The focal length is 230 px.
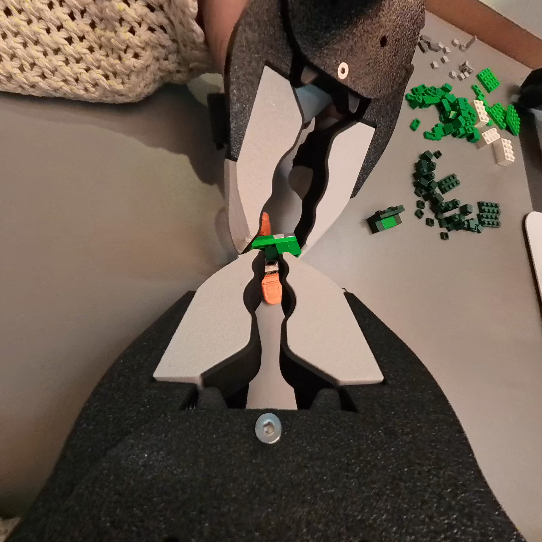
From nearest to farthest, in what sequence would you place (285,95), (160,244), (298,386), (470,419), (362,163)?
1. (298,386)
2. (285,95)
3. (362,163)
4. (160,244)
5. (470,419)

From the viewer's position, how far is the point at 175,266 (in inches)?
6.45

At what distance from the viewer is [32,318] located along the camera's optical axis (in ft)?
0.442

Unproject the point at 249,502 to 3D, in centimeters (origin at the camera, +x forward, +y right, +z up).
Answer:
(4.0, -0.4, -4.0)

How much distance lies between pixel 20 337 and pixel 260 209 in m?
0.157

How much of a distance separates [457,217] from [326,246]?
0.160 metres

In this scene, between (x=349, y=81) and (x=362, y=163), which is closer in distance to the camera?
(x=349, y=81)

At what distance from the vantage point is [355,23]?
0.099 meters

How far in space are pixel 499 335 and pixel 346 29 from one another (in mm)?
311

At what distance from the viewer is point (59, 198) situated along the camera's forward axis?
0.151m

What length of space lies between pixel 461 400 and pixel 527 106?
17.55 inches

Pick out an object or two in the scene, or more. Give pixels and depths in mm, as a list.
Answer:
- small dark green sub-build (385, 223): 218 mm

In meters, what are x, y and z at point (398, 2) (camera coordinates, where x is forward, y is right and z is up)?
(0.101, 0.056, 0.119)

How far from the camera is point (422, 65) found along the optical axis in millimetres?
298

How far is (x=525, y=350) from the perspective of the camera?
25.2cm

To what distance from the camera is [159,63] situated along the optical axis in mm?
155

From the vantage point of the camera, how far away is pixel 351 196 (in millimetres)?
147

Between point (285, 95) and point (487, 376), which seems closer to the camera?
point (285, 95)
